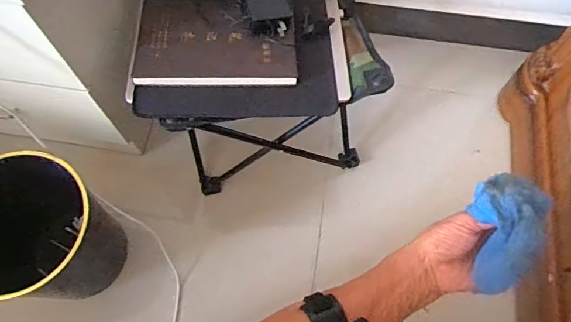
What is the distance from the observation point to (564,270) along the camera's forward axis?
2.318 ft

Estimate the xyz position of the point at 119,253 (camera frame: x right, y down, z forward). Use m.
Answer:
(-0.319, 0.178, 0.844)

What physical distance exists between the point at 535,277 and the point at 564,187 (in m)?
0.161

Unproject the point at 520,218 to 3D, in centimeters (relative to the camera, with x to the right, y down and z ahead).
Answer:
(23.4, 5.8, 44.8)

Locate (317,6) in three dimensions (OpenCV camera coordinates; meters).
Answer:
(0.051, -0.250, 0.731)

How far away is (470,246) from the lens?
0.475m

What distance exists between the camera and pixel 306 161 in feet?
2.987

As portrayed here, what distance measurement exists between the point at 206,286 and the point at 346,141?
1.331 ft

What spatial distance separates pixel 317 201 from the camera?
0.907 meters

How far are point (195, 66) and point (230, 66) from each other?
5.2 centimetres

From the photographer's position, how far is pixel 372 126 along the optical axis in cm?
95.3

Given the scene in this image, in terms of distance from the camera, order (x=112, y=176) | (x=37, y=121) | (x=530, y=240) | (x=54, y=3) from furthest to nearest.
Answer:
(x=112, y=176)
(x=37, y=121)
(x=54, y=3)
(x=530, y=240)

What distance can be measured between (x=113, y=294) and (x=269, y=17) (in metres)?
0.615

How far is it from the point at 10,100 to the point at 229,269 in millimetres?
493

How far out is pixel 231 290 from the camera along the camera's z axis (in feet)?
2.844

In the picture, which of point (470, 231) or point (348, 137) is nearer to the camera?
point (470, 231)

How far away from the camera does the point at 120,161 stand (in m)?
0.986

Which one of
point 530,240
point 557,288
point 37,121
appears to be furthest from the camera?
point 37,121

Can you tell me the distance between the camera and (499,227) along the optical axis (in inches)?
17.94

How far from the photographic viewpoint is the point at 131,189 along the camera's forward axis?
40.68 inches

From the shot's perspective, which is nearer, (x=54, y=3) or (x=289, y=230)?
(x=54, y=3)

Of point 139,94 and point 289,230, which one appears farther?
point 289,230

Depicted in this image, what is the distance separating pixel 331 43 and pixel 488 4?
1.420 feet
